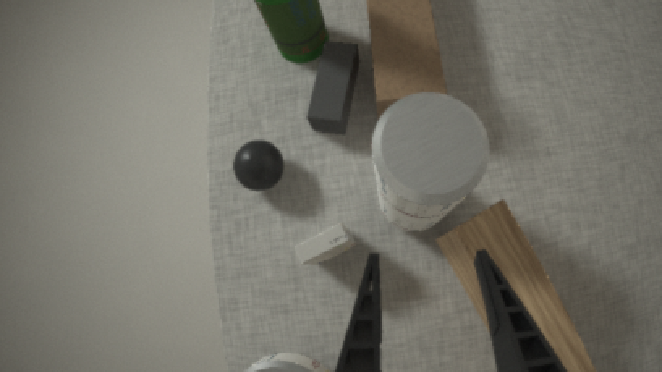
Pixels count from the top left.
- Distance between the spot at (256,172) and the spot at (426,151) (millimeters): 148
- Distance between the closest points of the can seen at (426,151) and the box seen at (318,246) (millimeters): 29
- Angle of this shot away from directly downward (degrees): 15
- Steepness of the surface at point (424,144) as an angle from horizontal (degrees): 0
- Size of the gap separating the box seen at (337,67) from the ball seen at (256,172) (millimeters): 31
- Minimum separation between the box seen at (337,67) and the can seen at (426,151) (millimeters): 48
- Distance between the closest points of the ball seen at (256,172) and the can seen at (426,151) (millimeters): 74
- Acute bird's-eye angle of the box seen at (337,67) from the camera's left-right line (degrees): 80
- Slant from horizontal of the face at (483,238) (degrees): 0
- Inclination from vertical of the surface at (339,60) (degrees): 90
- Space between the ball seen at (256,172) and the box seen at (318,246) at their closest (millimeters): 54
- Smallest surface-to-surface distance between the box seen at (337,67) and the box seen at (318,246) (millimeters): 77
